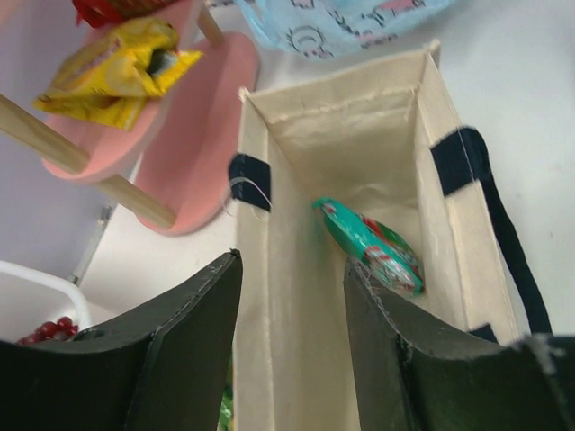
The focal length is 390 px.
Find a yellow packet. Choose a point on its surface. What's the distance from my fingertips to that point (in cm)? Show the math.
Where the fingertips would meet: pixel (290, 264), depth ≈ 14.9 cm
Yellow packet: pixel (124, 68), depth ≈ 38.1 cm
Forward = object depth − fingertip depth = 38.1 − 14.9 = 23.2 cm
Right of the fingertips ≈ -17.1 cm
Down from the fingertips ≈ -16.6 cm
Distance = √(forward² + right² + down²) = √(23.2² + (-17.1)² + (-16.6)²) = 33.3 cm
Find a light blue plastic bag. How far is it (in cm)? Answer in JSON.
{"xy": [323, 28], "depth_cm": 51.1}
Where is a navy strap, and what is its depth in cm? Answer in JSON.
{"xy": [248, 167], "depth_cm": 27.2}
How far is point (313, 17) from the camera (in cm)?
51.1
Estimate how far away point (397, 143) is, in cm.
31.6
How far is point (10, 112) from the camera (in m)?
0.350
